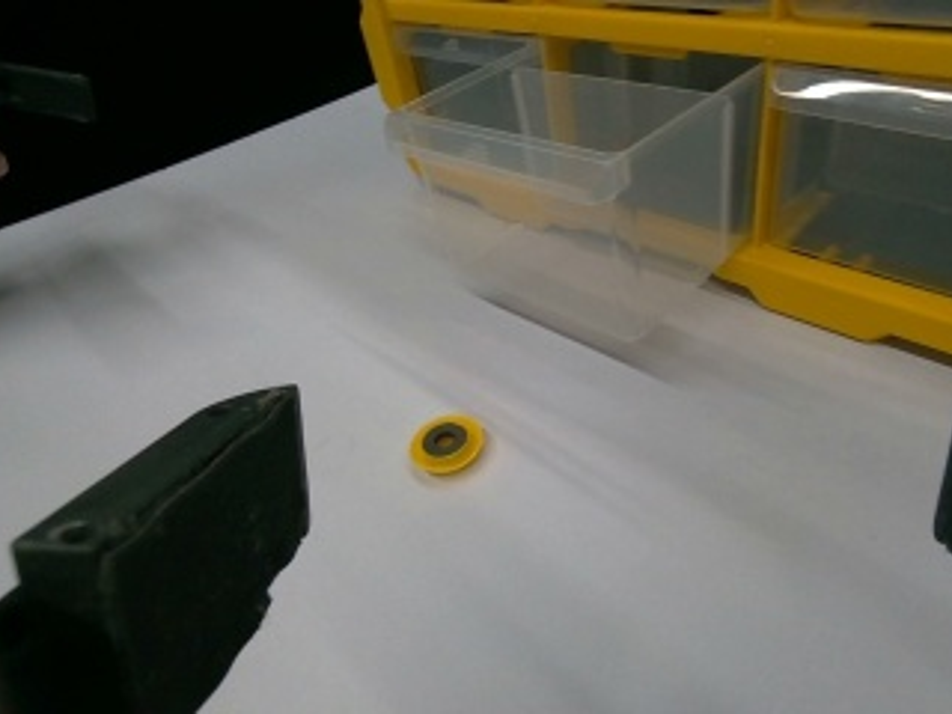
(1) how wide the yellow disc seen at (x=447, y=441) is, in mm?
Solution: Something like 28 millimeters.
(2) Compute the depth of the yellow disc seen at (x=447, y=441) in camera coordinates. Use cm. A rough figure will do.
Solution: It's about 26 centimeters away.
